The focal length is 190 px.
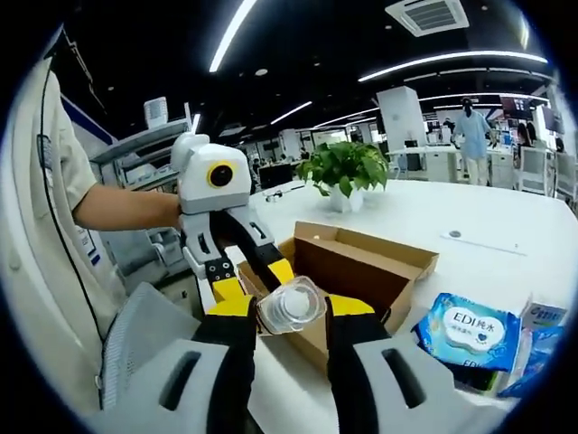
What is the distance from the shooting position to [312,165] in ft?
2.426

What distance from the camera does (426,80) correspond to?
10.697 ft

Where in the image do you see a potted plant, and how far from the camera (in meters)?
(342, 172), 0.666 meters

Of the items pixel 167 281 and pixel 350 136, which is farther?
pixel 350 136

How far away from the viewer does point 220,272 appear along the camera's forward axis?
0.136 meters

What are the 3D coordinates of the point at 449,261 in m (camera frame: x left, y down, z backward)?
(-0.354, 0.107, -0.303)

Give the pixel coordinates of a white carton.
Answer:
(542, 314)

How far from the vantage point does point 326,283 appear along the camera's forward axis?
1.219 feet

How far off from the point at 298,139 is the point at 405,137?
340.4 centimetres

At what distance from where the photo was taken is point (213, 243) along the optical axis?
0.158m

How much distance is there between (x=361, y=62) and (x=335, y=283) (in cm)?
422.9

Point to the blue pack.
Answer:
[470, 331]

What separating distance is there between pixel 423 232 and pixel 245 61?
125.86 inches

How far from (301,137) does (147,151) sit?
460.7cm

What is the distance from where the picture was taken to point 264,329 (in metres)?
0.111

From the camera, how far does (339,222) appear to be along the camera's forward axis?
0.683m

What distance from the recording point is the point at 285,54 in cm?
227.9

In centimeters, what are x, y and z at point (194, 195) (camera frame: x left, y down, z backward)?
(8.9, -1.6, -16.2)

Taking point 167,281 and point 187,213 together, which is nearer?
point 187,213

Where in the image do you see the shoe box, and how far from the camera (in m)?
(360, 266), 0.286 m
